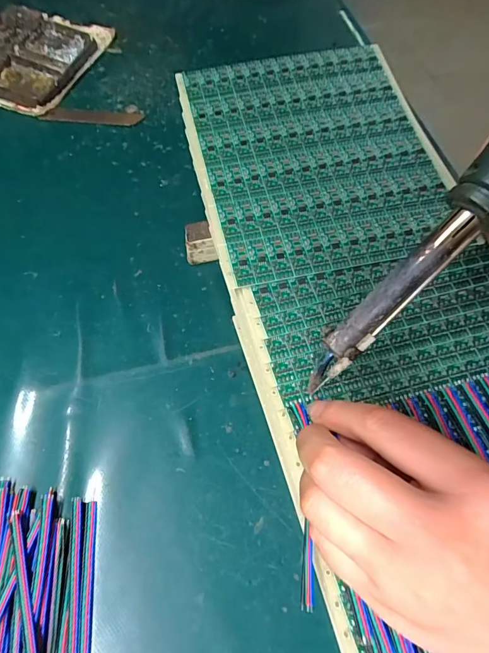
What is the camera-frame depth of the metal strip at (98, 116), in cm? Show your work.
Opposite edges: (41, 115), (142, 121)
Actual size parallel to the image plane ~ 9.6 cm
Apparent size = sqrt((142 - 41)**2 + (121 - 115)**2) = 101 px
Focal length ~ 390 px
Distance from the camera = focal length * actual size / apparent size = 390 * 9.6 / 101 = 37.1 cm
